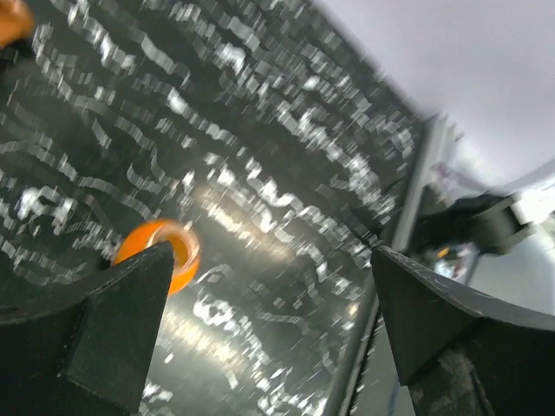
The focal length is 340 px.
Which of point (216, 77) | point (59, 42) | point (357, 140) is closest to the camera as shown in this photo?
point (59, 42)

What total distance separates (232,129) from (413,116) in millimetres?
428

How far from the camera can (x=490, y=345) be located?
0.07m

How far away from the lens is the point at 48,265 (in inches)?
11.82

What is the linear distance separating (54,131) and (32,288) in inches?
6.03

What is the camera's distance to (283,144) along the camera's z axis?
1.593 feet

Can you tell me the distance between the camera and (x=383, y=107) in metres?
0.65

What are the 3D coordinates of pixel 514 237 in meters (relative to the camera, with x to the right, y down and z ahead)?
(0.331, 0.038, 0.470)

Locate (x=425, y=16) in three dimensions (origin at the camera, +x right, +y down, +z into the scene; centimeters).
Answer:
(27.2, -36.2, 62.0)

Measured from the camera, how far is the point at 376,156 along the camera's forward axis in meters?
0.59

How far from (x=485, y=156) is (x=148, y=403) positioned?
0.84 meters

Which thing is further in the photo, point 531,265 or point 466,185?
point 531,265

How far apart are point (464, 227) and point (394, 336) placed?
0.44m

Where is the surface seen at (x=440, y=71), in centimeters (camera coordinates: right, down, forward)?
(33.1, -28.5, 68.4)

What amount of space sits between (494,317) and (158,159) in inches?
14.50

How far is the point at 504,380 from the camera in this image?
6.8cm

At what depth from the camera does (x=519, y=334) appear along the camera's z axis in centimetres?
6.4

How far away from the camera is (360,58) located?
65.1 cm

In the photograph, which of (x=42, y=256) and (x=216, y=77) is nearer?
(x=42, y=256)

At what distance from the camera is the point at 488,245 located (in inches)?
18.85

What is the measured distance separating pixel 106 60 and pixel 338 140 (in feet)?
1.13

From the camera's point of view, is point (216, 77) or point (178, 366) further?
point (216, 77)

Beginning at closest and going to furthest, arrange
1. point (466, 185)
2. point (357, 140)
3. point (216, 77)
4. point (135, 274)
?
point (135, 274), point (216, 77), point (357, 140), point (466, 185)
